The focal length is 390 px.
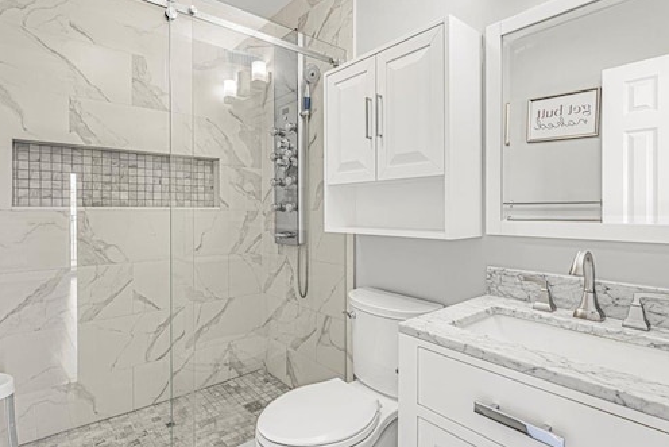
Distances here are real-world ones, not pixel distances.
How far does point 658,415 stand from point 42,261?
91.3 inches

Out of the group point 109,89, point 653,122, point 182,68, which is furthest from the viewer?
point 109,89

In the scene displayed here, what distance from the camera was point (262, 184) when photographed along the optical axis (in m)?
2.04

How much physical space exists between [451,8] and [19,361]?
253cm

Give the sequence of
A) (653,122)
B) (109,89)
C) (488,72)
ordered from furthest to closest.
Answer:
(109,89) → (488,72) → (653,122)

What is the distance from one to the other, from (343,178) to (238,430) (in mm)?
1254

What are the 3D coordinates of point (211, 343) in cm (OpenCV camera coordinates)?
(-61, 59, 185)

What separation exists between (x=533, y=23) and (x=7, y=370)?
265 centimetres

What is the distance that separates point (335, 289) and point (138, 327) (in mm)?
1144

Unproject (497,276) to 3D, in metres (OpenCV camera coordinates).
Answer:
(0.57, 0.19, 1.44)

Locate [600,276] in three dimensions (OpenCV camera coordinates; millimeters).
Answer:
(783, 155, 1234)

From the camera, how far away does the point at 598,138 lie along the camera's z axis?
1.24 meters

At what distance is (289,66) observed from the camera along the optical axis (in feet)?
6.69

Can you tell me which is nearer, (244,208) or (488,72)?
(488,72)

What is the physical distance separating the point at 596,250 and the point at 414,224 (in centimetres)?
62

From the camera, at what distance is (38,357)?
183 cm

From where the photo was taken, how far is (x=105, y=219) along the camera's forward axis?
2031 mm

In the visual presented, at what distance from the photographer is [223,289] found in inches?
74.8

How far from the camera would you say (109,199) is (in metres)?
2.10

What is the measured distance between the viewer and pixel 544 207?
4.41 ft

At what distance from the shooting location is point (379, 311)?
1.58 meters

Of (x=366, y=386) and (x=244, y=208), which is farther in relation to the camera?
(x=244, y=208)
